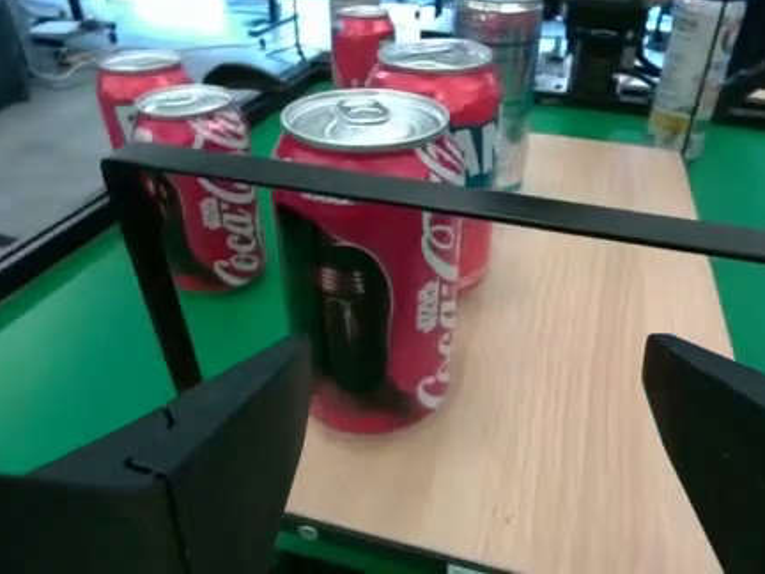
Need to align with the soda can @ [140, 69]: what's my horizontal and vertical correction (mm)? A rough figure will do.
You point straight at the soda can @ [140, 69] after moving 206 millimetres to the left and 45 millimetres up.
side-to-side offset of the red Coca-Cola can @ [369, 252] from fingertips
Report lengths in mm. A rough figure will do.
Relative to the jaws, the side-to-side position of the red Coca-Cola can @ [369, 252] is 28 millimetres to the left.
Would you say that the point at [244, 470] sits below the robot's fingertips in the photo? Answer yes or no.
Yes.
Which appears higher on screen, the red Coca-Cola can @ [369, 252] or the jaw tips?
In the image, the red Coca-Cola can @ [369, 252] appears higher than the jaw tips.
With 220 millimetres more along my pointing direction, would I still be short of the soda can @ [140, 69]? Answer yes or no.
yes
